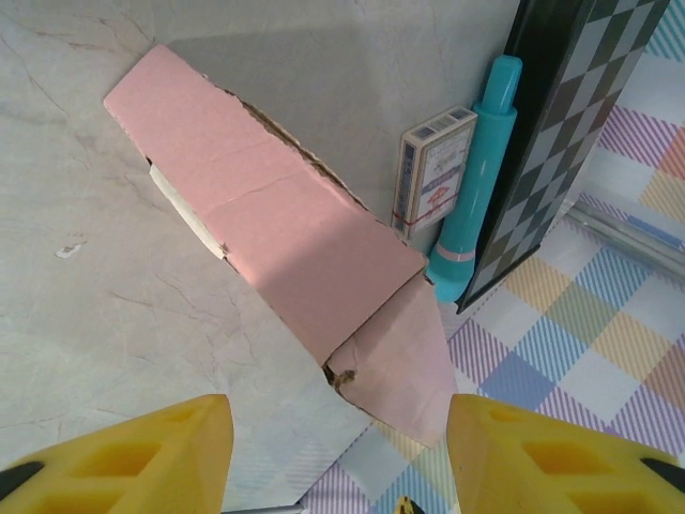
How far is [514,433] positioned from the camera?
7.1cm

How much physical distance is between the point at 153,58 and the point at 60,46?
0.027 metres

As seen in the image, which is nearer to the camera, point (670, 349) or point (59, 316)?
point (59, 316)

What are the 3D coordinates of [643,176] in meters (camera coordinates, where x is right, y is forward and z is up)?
(0.479, 0.648, 0.128)

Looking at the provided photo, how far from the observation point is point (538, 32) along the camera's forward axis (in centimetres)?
28.1

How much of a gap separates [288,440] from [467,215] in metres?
0.309

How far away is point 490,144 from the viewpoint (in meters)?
0.313

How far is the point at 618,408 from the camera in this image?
0.659 m

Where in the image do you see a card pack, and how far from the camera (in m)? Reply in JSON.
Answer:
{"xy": [437, 171], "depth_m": 0.302}

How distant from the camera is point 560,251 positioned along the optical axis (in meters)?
0.797

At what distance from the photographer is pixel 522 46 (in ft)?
0.961

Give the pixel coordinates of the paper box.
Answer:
(279, 225)

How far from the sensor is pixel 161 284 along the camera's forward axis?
21.4 cm

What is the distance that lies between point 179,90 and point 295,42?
73 mm

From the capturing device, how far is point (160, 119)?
0.132 metres

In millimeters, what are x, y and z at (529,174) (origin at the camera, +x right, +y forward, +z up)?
(169, 367, 74)

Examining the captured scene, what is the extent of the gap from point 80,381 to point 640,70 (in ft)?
2.236

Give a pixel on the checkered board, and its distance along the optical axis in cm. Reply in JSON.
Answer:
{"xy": [546, 139], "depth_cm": 34.6}

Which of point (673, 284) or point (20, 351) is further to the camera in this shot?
point (673, 284)

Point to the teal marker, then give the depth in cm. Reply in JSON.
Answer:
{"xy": [476, 161], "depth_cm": 32.5}

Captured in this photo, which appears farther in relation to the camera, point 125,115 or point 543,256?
point 543,256
